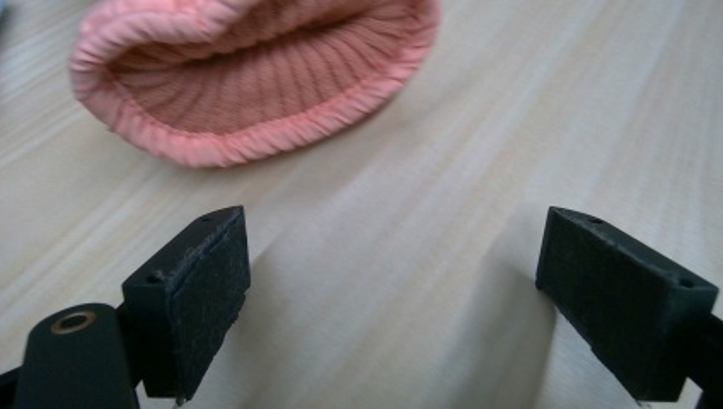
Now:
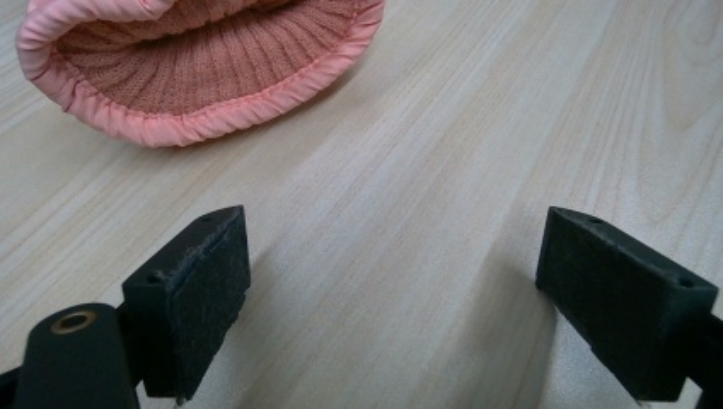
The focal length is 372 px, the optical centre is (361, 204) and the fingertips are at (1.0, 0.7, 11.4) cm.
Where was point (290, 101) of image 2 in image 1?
[336, 123]
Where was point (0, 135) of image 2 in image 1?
[40, 146]
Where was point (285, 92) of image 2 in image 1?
[331, 114]
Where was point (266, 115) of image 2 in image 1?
[310, 136]
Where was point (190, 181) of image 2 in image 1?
[228, 201]
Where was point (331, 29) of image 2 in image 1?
[381, 50]
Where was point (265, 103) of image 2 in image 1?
[309, 124]
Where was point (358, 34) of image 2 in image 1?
[410, 56]
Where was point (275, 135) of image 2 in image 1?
[317, 157]
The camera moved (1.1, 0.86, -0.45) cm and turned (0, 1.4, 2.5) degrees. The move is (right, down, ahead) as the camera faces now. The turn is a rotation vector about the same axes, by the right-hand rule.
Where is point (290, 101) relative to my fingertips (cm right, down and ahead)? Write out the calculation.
In image 1: (336, 123)
Lens distortion: small
With the camera's turn undone = (336, 123) rotated by (0, -1.4, -2.5) degrees = (323, 124)
Parallax in x = 323 − 290 = 33 px
Pixels from centre = 323 − 361 = -38 px
Depth = (focal length × move right − pixels from centre × move ahead) ÷ parallax = (372 × 1.1 − (-38) × (-0.45)) ÷ 33 = (409.2 − 17.1) ÷ 33 = 392.1 ÷ 33 = 11.9 cm
Right of the camera = (x − centre x) × depth ÷ focal length = (290 − 361) × 11.9 ÷ 372 = -2.3 cm
Down from the camera = (y − centre y) × depth ÷ focal length = (101 − 204) × 11.9 ÷ 372 = -3.3 cm
From the fingertips = (right, down, depth) − fingertips = (-2.3, -3.3, 11.9) − (1.0, 0.7, 11.4) = (-3.3, -4.0, 0.5) cm
Is that point where the fingertips would close? no
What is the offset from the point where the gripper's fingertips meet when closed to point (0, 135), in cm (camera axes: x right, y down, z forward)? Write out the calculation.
In image 1: (40, 146)
Lens distortion: small
With the camera's turn undone = (40, 146) rotated by (0, -1.4, -2.5) degrees = (22, 159)
Parallax in y = 159 − 135 = 24 px
Pixels from centre = 159 − 204 = -45 px
Depth = (focal length × move down − pixels from centre × move ahead) ÷ parallax = (372 × 0.86 − (-45) × (-0.45)) ÷ 24 = (319.92 − 20.25) ÷ 24 = 299.67 ÷ 24 = 12.5 cm
Right of the camera ≈ -12.3 cm
Down from the camera ≈ -2.4 cm
From the fingertips = (right, down, depth) − fingertips = (-12.3, -2.4, 12.5) − (1.0, 0.7, 11.4) = (-13.3, -3.1, 1.1) cm
Is that point where the fingertips would close? no
